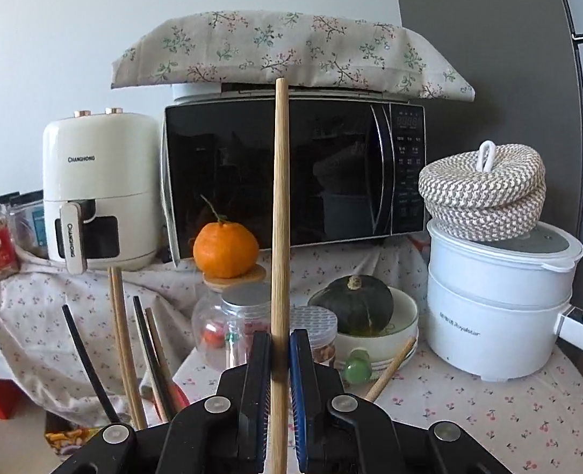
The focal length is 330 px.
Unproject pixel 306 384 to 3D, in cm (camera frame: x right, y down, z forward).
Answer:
(0.4, 3.9, 8.3)

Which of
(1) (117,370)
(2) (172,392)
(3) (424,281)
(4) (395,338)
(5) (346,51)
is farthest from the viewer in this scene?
(3) (424,281)

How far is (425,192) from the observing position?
36.2 cm

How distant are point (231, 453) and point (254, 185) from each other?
46.6 centimetres

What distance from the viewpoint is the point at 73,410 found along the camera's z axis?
0.466m

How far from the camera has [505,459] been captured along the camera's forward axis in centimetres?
22.9

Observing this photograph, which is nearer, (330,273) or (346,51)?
(346,51)

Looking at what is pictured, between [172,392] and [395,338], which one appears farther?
[395,338]

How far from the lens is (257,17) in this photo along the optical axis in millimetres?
424

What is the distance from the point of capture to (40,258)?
50.0 centimetres

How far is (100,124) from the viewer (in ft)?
1.539

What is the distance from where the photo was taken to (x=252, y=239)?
0.416 m

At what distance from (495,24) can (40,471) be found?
4.501 feet

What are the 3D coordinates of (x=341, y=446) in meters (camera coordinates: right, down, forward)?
(0.012, 0.047, 0.064)

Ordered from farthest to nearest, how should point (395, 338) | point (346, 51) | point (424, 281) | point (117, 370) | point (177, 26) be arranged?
point (424, 281), point (117, 370), point (346, 51), point (177, 26), point (395, 338)

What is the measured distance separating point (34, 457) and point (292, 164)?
87.5 centimetres

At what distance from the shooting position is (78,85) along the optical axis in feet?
2.145

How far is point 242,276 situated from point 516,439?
389mm

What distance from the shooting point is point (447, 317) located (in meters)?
0.379

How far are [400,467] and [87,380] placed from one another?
618 mm

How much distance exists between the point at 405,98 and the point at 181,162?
398 mm

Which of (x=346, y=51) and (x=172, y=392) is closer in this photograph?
(x=172, y=392)

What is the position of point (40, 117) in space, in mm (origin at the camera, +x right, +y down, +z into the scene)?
(-649, -323, 640)
